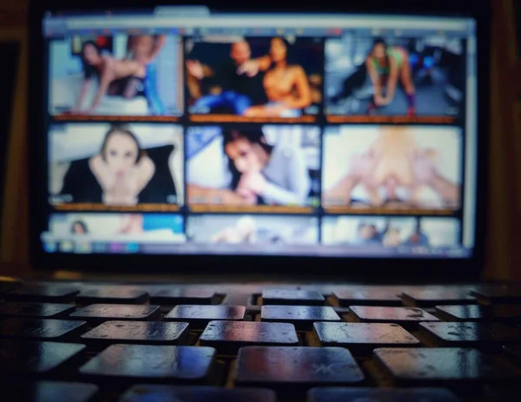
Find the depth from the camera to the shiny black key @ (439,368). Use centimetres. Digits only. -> 6.4
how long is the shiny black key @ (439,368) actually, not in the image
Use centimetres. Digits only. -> 1.6
